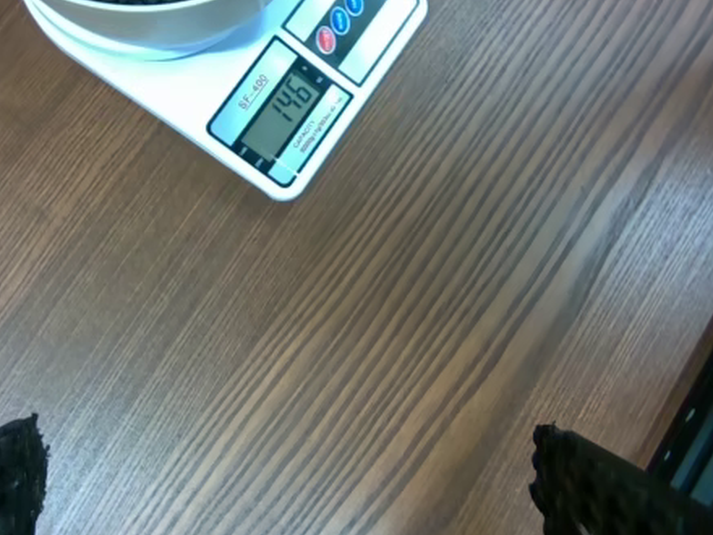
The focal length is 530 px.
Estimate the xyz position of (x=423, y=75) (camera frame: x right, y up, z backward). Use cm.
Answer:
(3.9, 11.5, -32.0)

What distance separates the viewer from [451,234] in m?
0.314

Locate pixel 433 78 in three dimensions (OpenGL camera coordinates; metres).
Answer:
(0.045, 0.113, -0.321)

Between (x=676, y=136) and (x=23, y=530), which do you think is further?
(x=676, y=136)

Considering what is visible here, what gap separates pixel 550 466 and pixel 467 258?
222 millimetres

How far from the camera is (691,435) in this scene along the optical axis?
32.1cm

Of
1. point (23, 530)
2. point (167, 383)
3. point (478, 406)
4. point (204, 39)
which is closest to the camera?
point (23, 530)

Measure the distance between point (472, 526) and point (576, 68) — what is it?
0.279m

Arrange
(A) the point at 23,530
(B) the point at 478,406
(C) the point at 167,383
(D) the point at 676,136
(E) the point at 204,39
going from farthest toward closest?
(D) the point at 676,136, (B) the point at 478,406, (C) the point at 167,383, (E) the point at 204,39, (A) the point at 23,530

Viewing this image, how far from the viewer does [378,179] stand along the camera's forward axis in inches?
12.19

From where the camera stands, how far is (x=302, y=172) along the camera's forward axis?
0.938 feet

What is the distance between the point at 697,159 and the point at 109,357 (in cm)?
37.1

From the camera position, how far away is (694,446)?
319 mm

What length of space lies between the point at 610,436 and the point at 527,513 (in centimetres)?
6.6

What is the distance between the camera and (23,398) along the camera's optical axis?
26.4 centimetres

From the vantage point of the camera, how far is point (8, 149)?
0.898 feet

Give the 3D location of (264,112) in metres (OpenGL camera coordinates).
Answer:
(-0.050, 0.084, -0.282)

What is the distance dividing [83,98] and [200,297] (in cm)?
13.2

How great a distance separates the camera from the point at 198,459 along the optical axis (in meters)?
0.278

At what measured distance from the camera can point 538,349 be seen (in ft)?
1.043

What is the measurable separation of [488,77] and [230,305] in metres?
0.206

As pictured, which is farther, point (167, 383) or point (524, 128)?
point (524, 128)

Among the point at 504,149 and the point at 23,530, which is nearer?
the point at 23,530
